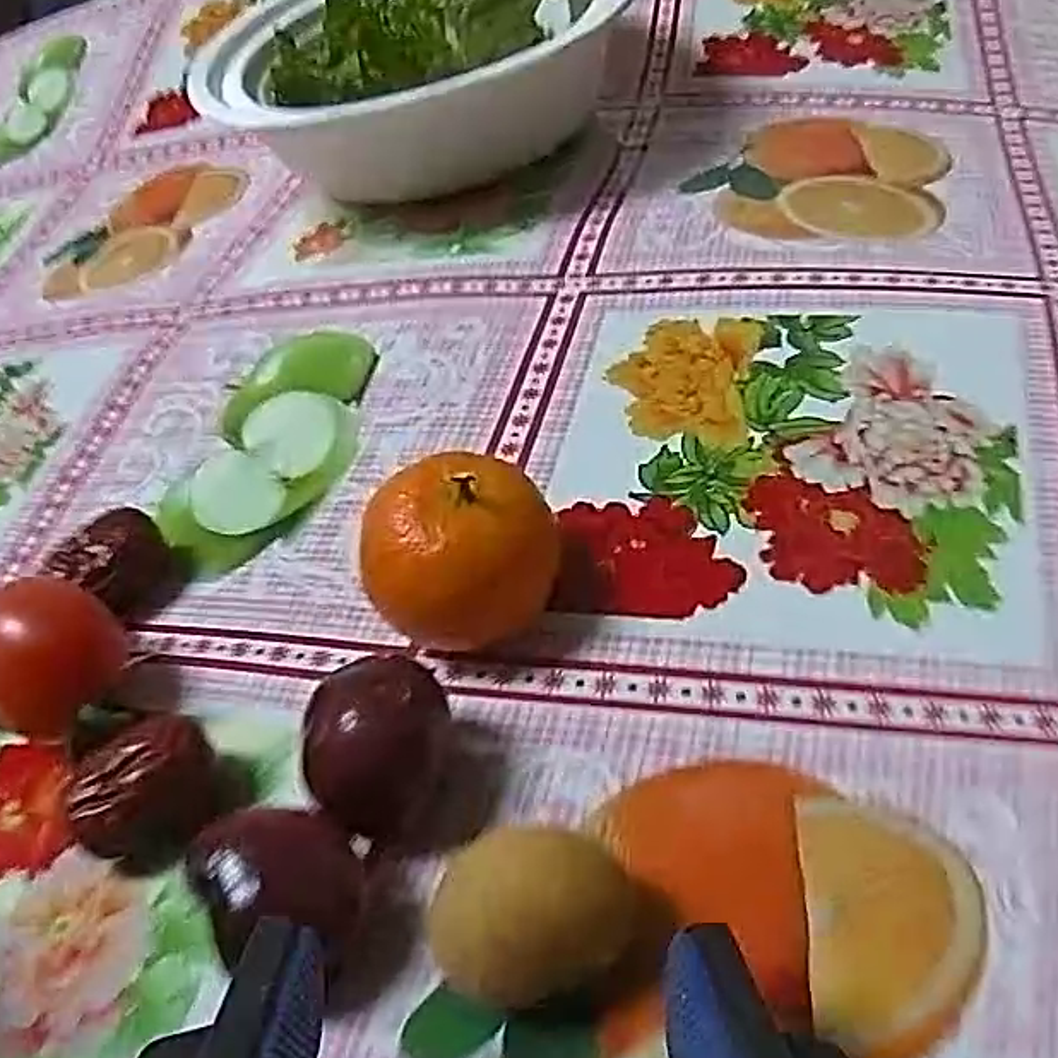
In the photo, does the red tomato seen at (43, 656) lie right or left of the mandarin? left
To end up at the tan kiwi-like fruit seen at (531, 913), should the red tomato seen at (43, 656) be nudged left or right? right
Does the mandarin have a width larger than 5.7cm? no
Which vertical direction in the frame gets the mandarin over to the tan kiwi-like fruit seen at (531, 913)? down
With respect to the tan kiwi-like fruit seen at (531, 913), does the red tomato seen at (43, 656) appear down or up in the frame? up
